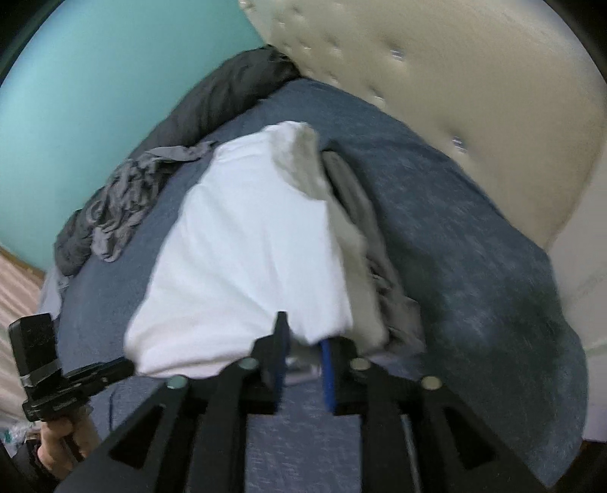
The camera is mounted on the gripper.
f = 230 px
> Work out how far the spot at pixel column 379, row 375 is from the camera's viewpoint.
around 7.0 centimeters
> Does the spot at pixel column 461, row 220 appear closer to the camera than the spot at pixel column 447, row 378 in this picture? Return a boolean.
false
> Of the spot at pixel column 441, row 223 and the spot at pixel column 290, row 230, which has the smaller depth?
the spot at pixel column 290, row 230
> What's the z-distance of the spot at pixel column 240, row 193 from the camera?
around 18.8 centimeters
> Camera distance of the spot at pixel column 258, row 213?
around 16.0 centimeters
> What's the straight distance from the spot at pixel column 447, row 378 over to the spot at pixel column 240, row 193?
around 23.5 centimeters
